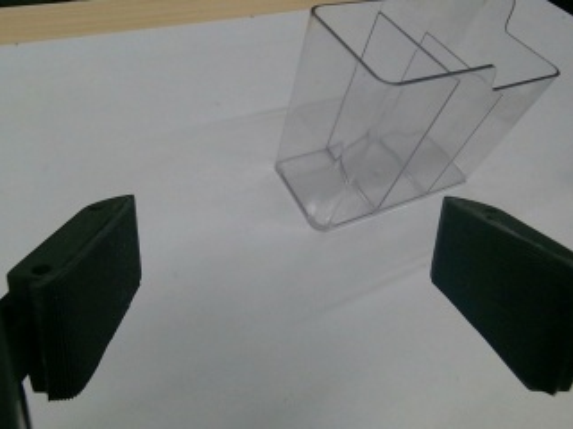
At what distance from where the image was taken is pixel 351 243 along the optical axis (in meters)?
0.229

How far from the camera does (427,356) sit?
0.197 m

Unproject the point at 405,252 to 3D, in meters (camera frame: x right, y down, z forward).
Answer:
(0.069, 0.023, 0.232)

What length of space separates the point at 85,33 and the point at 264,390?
13.04 inches

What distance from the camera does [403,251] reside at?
0.764ft

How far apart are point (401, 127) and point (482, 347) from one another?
0.121 meters

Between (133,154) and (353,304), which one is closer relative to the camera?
(353,304)

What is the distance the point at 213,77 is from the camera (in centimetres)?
29.5

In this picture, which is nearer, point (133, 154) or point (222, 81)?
point (133, 154)

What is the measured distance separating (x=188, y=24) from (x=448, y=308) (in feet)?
1.090

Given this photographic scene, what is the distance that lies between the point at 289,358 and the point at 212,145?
0.142 metres

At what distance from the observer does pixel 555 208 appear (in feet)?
0.911

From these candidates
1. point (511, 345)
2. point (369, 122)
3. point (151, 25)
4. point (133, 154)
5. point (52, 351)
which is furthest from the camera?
point (151, 25)

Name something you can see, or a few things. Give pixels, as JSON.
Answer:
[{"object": "clear organizer", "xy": [410, 108]}]

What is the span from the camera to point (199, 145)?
25.1cm

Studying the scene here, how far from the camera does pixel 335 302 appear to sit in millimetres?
204

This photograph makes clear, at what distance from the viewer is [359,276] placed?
0.709 ft

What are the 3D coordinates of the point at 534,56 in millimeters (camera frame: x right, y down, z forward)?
(133, -85, 217)
